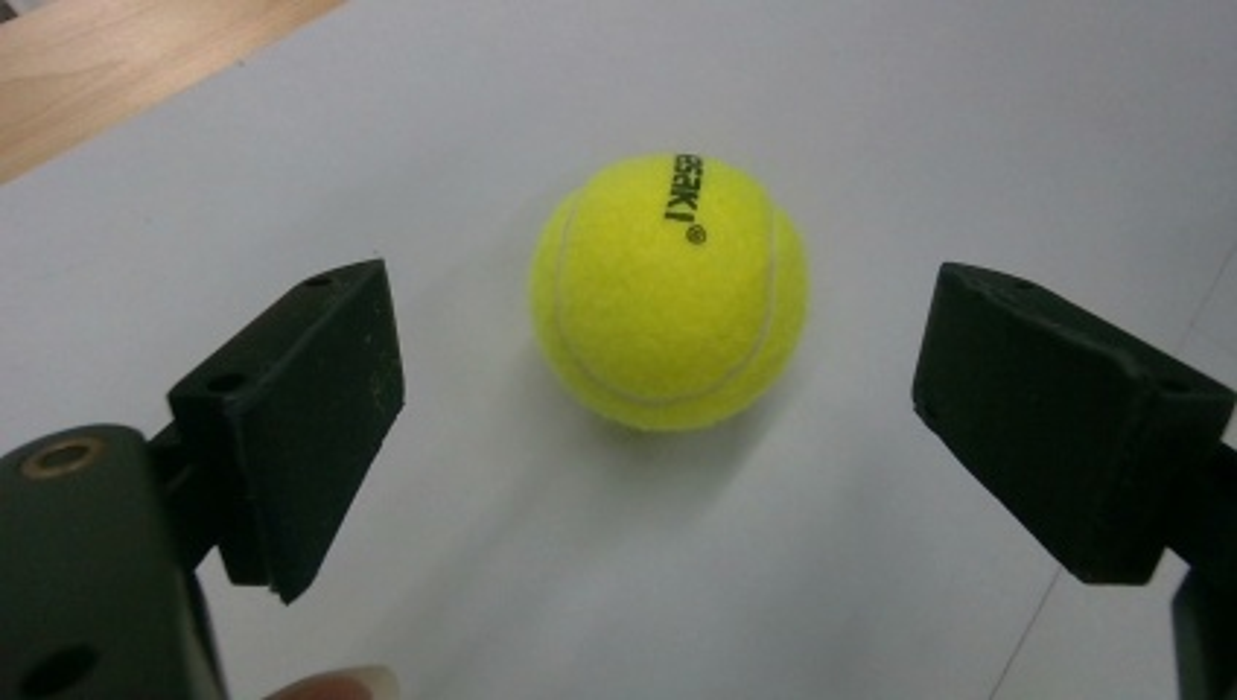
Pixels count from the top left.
Width-wise, the yellow tennis ball comes in at 6 cm.
The yellow tennis ball appears at a camera distance of 13 cm.
